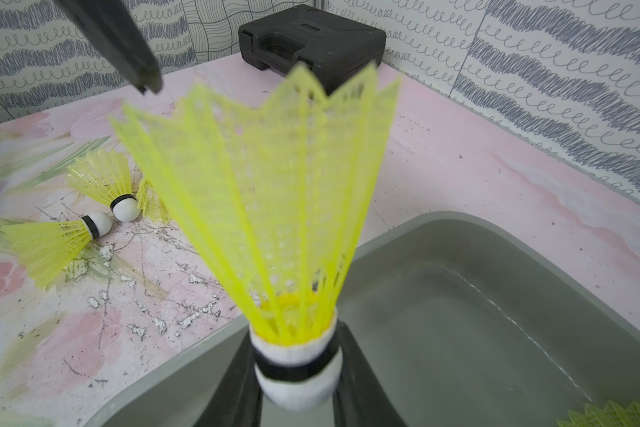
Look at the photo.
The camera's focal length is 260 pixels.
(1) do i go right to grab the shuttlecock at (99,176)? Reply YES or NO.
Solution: NO.
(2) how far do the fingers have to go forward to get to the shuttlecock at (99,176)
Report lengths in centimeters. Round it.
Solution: 20
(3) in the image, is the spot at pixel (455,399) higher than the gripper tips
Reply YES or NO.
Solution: NO.
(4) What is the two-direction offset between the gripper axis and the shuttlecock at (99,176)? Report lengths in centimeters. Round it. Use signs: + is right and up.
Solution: (-22, -3)
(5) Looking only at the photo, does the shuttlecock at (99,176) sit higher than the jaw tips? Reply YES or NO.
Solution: YES.
